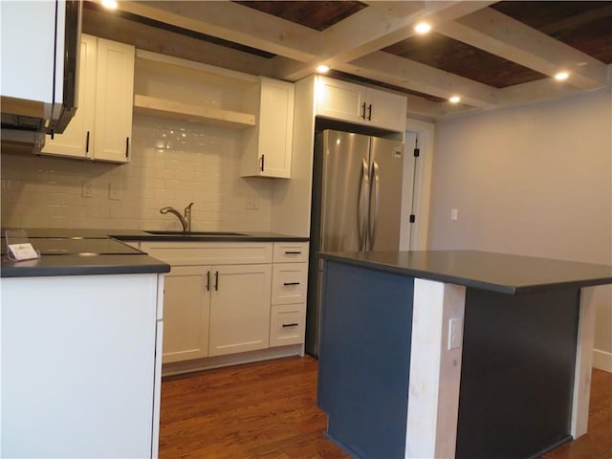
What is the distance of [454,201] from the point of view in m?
4.46

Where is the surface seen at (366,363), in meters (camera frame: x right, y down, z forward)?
(0.27, 0.59, 1.87)

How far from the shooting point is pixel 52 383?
48.9 inches

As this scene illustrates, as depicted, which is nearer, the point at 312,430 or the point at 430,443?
the point at 430,443

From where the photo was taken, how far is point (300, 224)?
3357 millimetres

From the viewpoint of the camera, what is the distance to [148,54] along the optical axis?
2.92 m

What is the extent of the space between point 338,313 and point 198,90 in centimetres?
228

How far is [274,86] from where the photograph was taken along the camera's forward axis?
3.39 m

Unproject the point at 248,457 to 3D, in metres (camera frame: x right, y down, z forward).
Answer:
(-0.26, 1.03, 1.91)

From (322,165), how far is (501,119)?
2029 mm

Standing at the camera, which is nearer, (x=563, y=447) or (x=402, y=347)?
(x=402, y=347)

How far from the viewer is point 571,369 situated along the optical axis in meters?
2.17

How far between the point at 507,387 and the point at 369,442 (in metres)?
0.64

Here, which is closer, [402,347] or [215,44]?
[402,347]

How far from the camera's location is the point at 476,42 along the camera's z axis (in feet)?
8.58

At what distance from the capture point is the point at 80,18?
1369mm

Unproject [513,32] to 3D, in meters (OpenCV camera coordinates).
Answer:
(1.32, -1.25, 2.68)

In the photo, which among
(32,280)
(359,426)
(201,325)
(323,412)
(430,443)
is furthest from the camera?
(201,325)

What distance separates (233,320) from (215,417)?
813mm

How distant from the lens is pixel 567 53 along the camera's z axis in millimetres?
3049

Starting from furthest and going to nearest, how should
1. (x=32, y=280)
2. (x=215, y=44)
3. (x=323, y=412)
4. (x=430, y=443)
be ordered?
(x=215, y=44) > (x=323, y=412) > (x=430, y=443) > (x=32, y=280)

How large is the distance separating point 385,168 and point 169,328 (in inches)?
81.7

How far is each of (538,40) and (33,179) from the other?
138 inches
